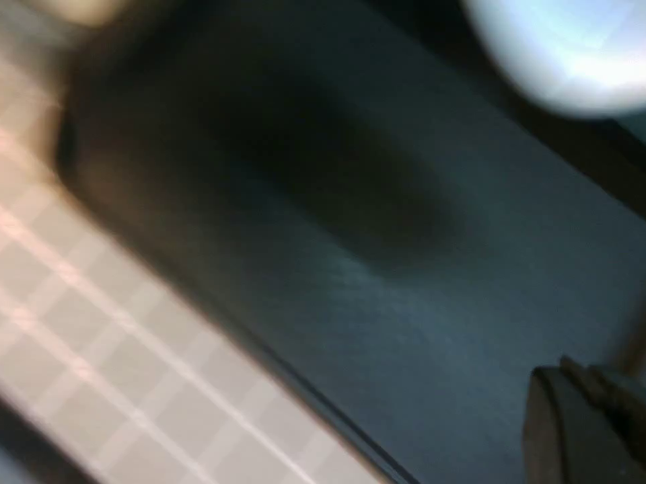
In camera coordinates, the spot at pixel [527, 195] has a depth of 17.4 inches.
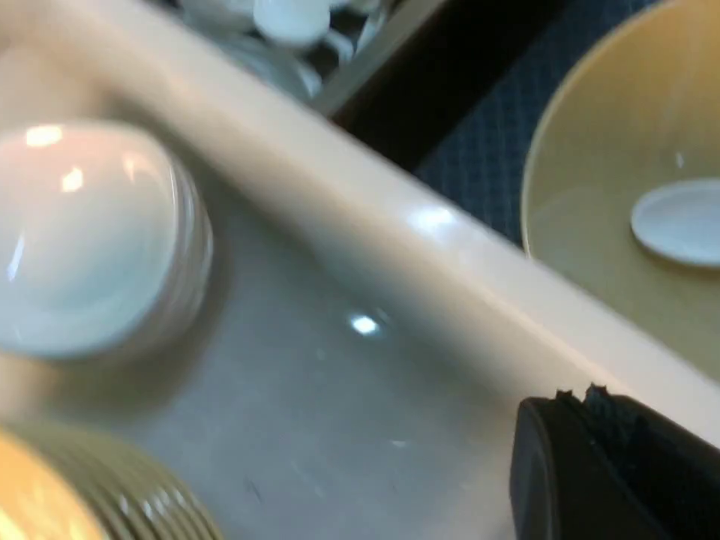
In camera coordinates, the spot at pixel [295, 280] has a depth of 15.0 inches.
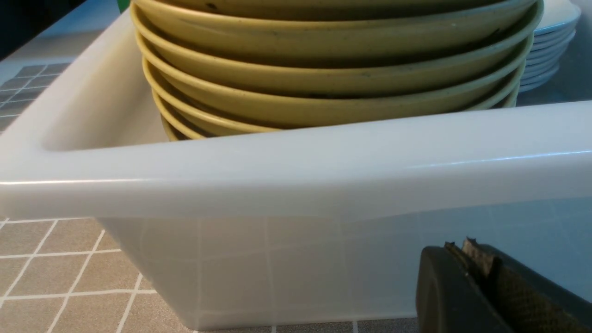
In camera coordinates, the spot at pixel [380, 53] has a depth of 5.9 inches.
